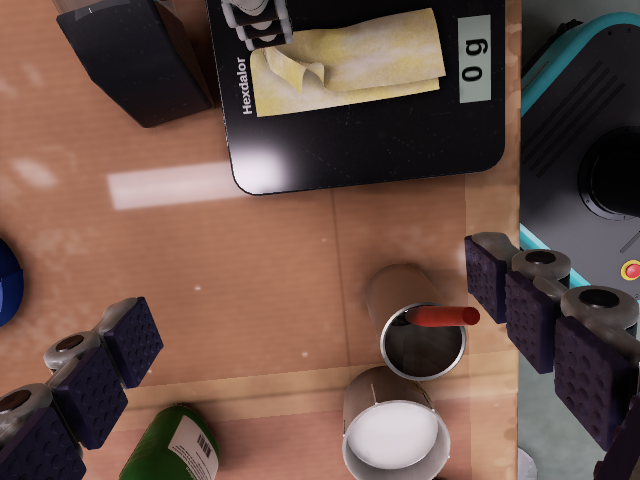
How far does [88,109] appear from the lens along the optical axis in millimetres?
328

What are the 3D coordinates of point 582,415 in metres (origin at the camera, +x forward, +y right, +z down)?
(0.086, 0.056, 0.038)

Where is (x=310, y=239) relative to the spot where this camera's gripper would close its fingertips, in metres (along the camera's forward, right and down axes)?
(0.206, -0.004, -0.020)

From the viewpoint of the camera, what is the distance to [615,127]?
2.715 ft

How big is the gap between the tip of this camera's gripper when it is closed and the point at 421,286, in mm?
176

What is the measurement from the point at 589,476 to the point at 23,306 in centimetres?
165.4

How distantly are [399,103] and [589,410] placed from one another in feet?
0.876

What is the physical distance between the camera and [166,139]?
334 mm

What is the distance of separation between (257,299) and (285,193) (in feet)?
0.330

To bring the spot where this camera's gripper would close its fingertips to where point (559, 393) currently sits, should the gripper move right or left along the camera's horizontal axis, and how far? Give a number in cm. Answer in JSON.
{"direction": "right", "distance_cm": 6.2}

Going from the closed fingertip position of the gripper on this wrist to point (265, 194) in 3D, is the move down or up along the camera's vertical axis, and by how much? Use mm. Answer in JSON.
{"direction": "up", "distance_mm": 56}

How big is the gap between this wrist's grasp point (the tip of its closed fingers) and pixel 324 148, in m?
0.194

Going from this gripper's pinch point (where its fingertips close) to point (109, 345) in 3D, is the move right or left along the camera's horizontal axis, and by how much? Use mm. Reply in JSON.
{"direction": "left", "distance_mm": 62}

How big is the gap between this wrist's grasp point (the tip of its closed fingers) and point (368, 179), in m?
0.194

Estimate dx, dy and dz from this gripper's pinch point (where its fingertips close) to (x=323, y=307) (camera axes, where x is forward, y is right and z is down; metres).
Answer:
(0.221, 0.008, 0.043)

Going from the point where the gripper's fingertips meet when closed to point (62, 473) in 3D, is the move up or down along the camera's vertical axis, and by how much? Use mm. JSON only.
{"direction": "down", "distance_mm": 36}

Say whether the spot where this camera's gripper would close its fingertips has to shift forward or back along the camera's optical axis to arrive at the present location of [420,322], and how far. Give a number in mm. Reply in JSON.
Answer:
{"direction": "forward", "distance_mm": 107}

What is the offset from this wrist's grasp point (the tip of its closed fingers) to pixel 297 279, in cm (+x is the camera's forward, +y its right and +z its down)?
(21.5, -1.6, 1.6)

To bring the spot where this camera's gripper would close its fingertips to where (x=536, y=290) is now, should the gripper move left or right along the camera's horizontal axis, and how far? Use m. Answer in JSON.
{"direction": "right", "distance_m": 0.060}

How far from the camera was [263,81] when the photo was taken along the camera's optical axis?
0.994 ft
